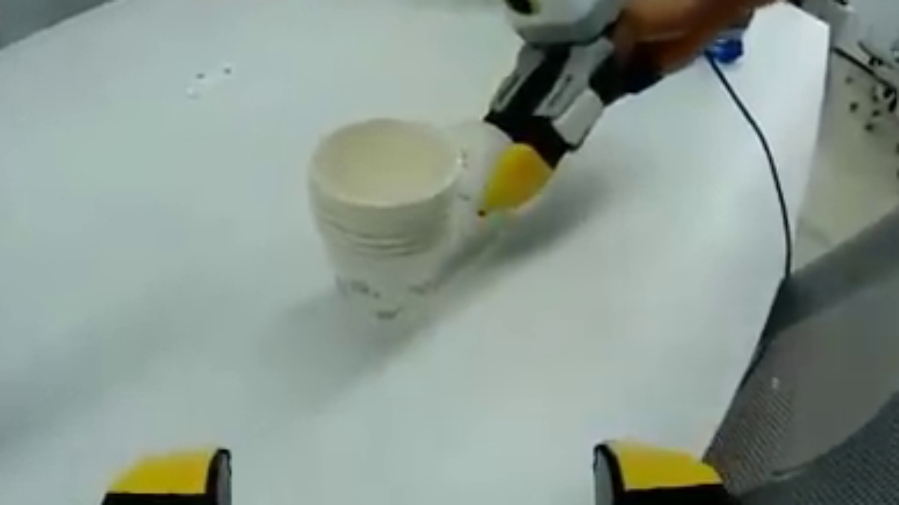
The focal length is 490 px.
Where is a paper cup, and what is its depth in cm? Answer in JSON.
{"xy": [385, 177], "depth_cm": 24.6}
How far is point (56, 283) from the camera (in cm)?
30.4
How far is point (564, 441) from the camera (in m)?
0.245
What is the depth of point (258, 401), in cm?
25.7
